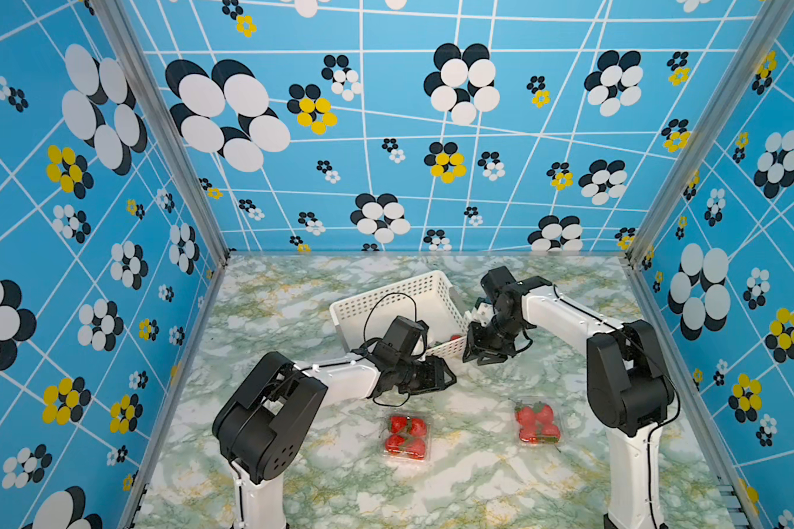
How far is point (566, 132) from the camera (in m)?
0.99
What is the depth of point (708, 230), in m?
0.99
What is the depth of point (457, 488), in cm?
83.9
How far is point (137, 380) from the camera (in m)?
0.90
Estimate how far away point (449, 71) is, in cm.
88.9
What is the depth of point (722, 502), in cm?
81.7
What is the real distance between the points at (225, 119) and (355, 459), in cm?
78.1
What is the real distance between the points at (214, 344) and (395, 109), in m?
0.69
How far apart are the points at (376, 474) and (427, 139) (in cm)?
74.0
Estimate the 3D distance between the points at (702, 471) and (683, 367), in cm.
28.0
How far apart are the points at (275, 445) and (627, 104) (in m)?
0.96
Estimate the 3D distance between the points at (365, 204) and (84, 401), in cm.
73.5
